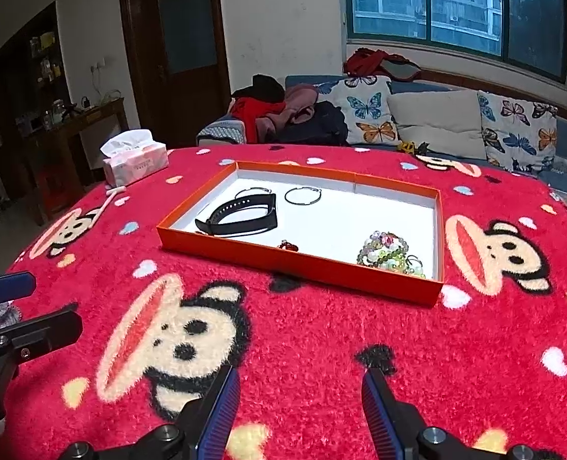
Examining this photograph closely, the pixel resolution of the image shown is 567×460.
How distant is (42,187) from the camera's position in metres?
2.215

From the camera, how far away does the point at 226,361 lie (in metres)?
0.212

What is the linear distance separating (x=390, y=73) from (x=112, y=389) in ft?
6.898

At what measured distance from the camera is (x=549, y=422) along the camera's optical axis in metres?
0.129

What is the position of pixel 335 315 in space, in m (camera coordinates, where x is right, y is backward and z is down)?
(0.043, -0.248, 0.070)

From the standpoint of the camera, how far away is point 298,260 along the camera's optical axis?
275 millimetres

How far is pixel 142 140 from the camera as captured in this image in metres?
0.586

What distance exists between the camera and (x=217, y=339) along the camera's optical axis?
232 mm

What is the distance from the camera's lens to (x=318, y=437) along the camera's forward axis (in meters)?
0.158

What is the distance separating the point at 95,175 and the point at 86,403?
3.205 meters

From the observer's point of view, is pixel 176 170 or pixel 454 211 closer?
pixel 454 211

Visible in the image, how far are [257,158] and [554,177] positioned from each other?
190.1 cm

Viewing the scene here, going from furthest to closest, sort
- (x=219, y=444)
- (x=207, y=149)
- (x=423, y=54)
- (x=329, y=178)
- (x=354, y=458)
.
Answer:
(x=423, y=54) > (x=207, y=149) > (x=329, y=178) > (x=354, y=458) > (x=219, y=444)

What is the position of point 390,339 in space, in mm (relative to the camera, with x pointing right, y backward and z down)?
(84, -221, 84)

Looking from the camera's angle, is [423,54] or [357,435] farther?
[423,54]

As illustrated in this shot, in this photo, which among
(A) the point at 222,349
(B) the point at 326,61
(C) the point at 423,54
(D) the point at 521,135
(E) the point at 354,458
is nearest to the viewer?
(E) the point at 354,458

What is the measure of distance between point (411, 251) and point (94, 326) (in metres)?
0.332

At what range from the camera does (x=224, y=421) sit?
0.087 meters

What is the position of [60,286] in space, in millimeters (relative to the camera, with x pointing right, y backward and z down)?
(-280, -314, 55)

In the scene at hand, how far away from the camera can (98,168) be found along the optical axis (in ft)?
8.851

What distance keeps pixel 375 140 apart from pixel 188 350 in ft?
5.385

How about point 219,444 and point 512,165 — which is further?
point 512,165

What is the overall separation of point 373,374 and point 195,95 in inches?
103.35
